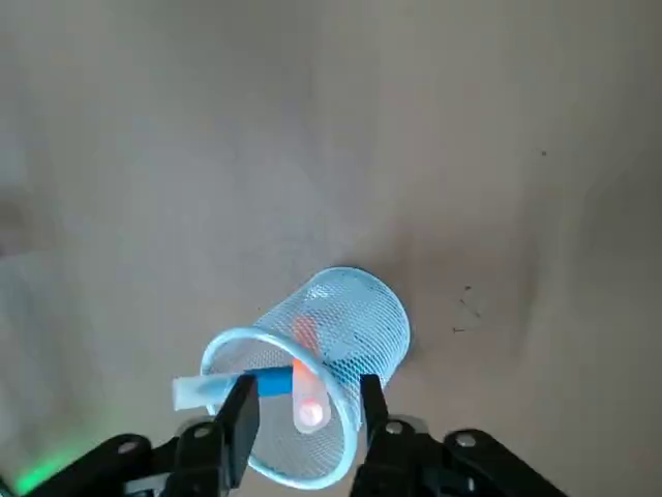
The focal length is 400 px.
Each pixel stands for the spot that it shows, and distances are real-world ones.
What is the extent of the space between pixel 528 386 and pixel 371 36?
0.22 meters

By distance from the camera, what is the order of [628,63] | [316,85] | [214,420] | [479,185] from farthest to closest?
[316,85], [479,185], [628,63], [214,420]

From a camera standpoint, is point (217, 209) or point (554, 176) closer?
point (554, 176)

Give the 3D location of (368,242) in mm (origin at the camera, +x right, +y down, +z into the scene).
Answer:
(23, -5, 251)

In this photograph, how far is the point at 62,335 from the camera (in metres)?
0.47

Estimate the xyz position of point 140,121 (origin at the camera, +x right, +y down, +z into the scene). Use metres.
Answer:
(-0.150, -0.100, 0.311)

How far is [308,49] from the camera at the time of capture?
0.759 ft

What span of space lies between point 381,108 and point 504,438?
0.702 ft

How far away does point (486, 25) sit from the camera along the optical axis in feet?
0.62

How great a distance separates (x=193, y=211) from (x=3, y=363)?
1.655 feet

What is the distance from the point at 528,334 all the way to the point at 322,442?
5.05 inches

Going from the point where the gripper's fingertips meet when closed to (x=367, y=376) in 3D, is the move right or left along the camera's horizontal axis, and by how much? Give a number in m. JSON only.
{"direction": "right", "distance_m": 0.021}

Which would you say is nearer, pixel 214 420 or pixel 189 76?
pixel 214 420

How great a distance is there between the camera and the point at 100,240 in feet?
1.25

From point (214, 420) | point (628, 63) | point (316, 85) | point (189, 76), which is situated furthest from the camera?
point (189, 76)

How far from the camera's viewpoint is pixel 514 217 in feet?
0.68

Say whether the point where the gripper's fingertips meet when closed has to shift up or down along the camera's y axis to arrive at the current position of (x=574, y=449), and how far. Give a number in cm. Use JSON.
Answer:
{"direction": "down", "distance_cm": 6.1}

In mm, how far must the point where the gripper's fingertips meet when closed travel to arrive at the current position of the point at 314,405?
21

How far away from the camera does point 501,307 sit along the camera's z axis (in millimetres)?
225

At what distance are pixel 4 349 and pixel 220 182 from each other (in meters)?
0.51

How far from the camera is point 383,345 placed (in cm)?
22.2

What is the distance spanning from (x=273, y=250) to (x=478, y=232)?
0.14m

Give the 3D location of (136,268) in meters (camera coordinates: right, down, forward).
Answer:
(-0.182, 0.017, 0.370)

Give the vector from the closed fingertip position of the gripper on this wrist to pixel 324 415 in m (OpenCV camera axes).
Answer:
(0.005, 0.016, 0.016)

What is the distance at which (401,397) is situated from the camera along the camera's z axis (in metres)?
0.28

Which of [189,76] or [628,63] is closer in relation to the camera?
[628,63]

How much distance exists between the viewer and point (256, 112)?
10.27 inches
